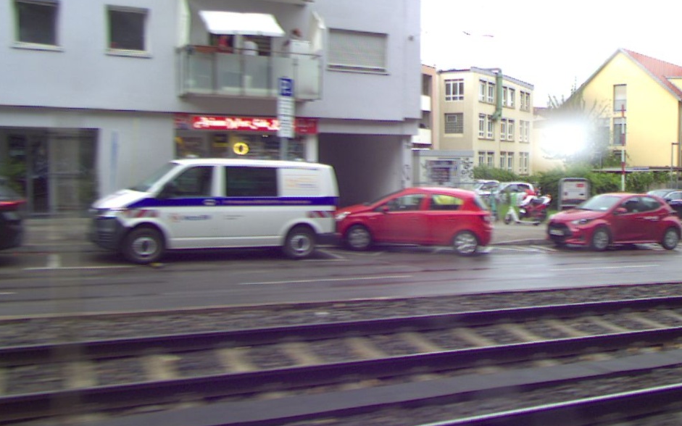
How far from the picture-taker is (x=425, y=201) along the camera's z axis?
1647cm

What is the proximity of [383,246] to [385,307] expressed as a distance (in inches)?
328

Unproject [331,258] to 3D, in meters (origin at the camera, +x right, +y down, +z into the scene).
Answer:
(-0.16, 0.90, 14.86)

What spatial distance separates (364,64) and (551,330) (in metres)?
15.2

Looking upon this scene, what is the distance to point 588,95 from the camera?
60727mm

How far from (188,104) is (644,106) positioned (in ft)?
156

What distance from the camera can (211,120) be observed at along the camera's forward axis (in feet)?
67.2

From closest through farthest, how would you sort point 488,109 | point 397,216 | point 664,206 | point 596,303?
1. point 596,303
2. point 397,216
3. point 664,206
4. point 488,109

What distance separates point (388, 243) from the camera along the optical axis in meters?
17.7

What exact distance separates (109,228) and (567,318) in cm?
861

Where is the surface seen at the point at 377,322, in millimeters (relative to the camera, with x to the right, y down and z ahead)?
(409, 1130, 7734)

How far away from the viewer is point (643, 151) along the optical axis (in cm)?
5736

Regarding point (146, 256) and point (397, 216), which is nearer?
point (146, 256)

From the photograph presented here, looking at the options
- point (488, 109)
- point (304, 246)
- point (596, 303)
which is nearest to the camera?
point (596, 303)

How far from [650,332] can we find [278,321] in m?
4.02

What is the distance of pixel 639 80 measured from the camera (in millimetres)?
57304

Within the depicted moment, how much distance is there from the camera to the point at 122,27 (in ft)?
64.7

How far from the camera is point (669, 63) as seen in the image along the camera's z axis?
6462cm

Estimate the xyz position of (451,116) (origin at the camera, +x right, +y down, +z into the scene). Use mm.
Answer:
(10388, -8662, 65396)

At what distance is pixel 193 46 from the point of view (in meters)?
18.6

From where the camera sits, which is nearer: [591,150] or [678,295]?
[678,295]

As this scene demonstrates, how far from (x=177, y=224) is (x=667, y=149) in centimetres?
5179
